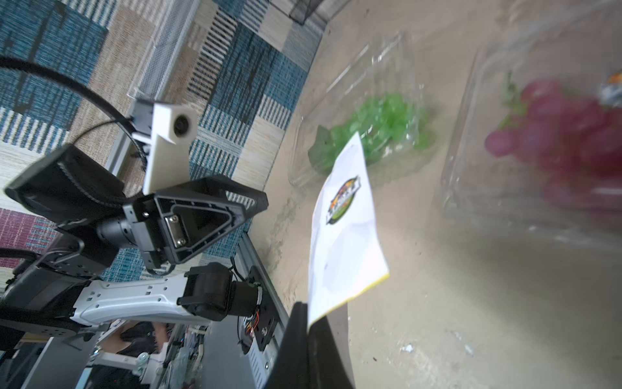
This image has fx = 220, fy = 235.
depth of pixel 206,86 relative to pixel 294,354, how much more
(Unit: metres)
It's 0.59 m deeper.

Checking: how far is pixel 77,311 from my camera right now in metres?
Maybe 0.38 m.

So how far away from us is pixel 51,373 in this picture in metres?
0.68 m from the camera.

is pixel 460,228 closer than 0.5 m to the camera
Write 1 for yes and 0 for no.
1

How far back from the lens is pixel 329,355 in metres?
0.07 m.

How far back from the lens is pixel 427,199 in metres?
That's 0.23 m.

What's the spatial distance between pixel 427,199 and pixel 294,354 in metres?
About 0.22 m.

